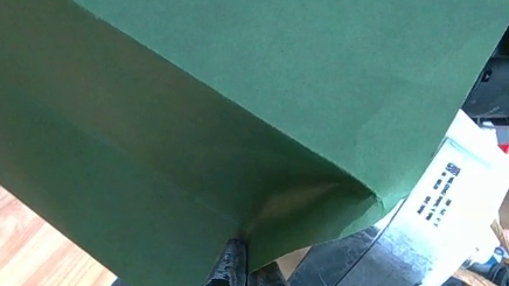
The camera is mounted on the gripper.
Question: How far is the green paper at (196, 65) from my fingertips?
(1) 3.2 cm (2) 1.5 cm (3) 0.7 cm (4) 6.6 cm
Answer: 4

